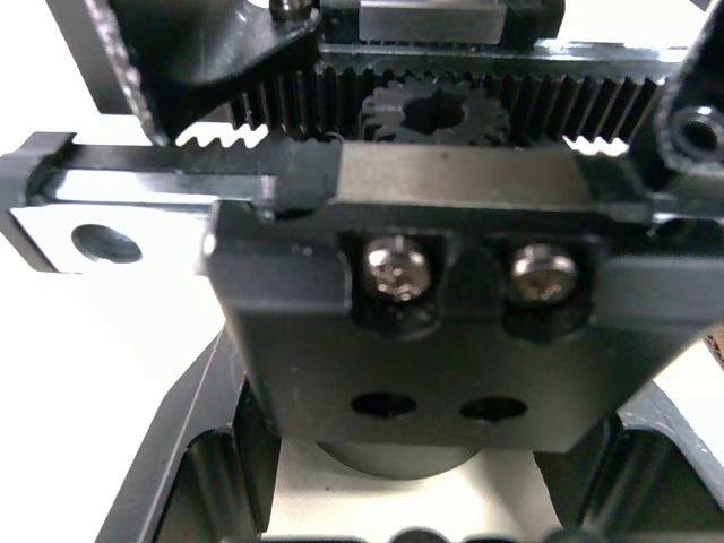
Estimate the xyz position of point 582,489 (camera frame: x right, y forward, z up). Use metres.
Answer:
(0.038, 0.075, -0.037)

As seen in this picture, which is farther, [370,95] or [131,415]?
[131,415]

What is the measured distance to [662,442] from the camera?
0.203 feet

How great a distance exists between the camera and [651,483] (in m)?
0.064

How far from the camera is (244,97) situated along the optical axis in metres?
0.061

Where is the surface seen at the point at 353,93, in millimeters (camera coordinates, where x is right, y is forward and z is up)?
(-1, 64, 25)

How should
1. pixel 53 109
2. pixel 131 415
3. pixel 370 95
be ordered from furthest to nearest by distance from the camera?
pixel 53 109, pixel 131 415, pixel 370 95

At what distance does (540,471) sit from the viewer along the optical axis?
0.267 ft

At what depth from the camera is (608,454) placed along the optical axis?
6.7 centimetres

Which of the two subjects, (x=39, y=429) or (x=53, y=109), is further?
(x=53, y=109)

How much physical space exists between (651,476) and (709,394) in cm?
3.7

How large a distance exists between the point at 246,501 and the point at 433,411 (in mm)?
39

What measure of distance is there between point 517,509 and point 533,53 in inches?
2.99

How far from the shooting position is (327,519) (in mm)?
77

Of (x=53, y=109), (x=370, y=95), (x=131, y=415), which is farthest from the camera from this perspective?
(x=53, y=109)

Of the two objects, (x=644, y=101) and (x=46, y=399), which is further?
(x=46, y=399)

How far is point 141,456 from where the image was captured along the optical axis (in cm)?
6.2

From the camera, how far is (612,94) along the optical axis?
6.5 centimetres

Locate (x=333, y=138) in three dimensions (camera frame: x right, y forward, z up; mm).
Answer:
(-4, 64, 19)

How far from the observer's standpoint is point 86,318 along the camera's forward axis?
0.345ft

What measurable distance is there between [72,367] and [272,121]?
7.4 centimetres

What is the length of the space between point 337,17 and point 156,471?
6.8 centimetres
